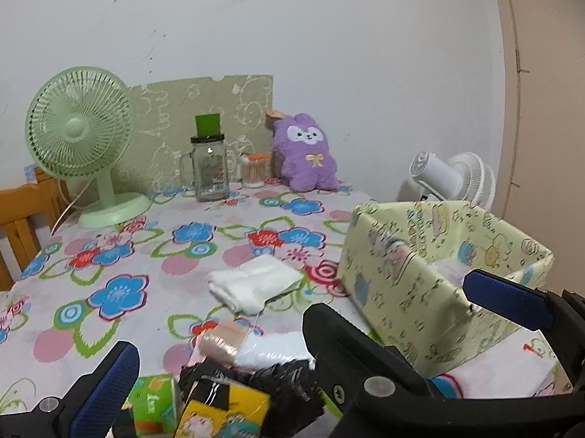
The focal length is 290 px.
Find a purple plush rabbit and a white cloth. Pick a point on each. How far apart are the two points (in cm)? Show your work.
Purple plush rabbit: at (308, 166), depth ≈ 61.2 cm
White cloth: at (246, 286), depth ≈ 28.4 cm
Offset in the image plane ≈ 27.0 cm
Depth offset = 61.2 - 28.4 = 32.8 cm
Straight-line distance = sqrt(offset in the image plane^2 + depth offset^2) = sqrt(27.0^2 + 32.8^2) = 42.5 cm
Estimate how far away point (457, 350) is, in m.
0.172
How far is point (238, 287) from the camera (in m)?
0.284
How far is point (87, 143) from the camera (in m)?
0.406
